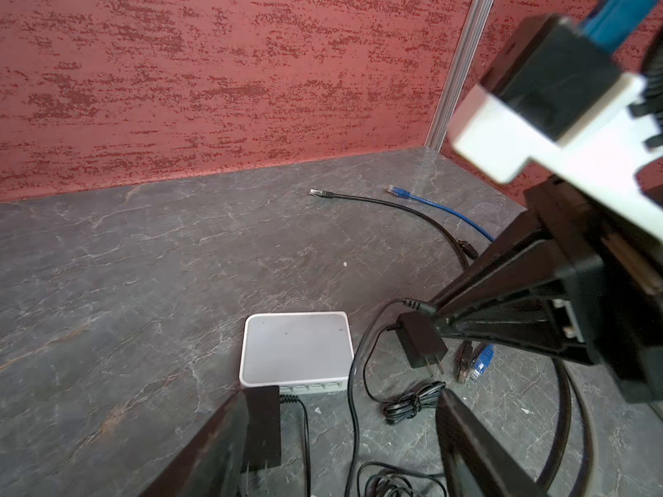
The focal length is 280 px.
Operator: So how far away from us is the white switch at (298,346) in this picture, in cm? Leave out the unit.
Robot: 26.9
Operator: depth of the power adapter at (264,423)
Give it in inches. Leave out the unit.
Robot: 8.5
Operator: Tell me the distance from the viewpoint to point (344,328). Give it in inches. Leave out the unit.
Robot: 11.4
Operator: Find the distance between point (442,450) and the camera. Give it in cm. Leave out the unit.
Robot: 8.7
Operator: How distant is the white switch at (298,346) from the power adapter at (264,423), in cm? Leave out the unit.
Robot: 6.8
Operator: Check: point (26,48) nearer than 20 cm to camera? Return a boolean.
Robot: false
